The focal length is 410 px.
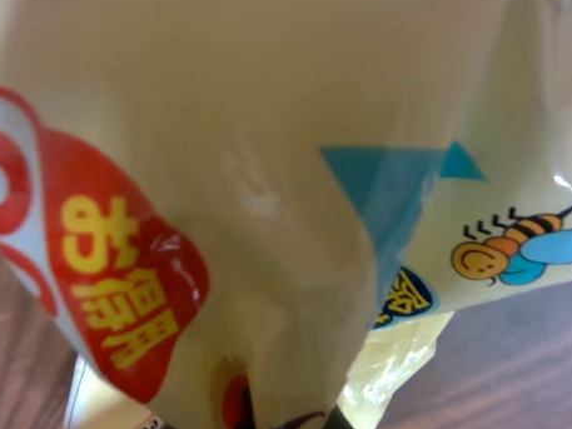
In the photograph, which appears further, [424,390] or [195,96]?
[424,390]

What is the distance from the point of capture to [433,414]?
0.13 m

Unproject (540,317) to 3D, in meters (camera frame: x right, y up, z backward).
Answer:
(0.067, -0.027, -0.112)

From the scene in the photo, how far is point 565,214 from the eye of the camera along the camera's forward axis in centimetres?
9.1

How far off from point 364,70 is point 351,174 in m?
0.02

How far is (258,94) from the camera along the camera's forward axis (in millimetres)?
96

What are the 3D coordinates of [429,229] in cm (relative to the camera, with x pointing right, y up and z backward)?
(3.4, -0.4, -9.9)

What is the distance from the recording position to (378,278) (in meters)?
0.11

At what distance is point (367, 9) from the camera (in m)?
0.09

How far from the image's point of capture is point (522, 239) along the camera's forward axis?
0.312ft

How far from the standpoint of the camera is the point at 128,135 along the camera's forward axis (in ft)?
0.33

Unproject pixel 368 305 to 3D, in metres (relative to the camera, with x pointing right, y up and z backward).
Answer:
(0.022, -0.024, -0.108)

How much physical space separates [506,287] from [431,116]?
0.149 ft

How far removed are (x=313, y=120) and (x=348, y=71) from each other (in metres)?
0.01

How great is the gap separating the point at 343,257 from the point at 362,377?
0.04 meters

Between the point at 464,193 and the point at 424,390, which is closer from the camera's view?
the point at 464,193

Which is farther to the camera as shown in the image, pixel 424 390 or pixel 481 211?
pixel 424 390

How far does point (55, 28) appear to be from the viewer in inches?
3.69

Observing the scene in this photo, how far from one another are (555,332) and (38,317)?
0.16m

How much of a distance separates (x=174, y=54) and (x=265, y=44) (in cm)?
2.2

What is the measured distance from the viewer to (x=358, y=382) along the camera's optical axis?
0.12m
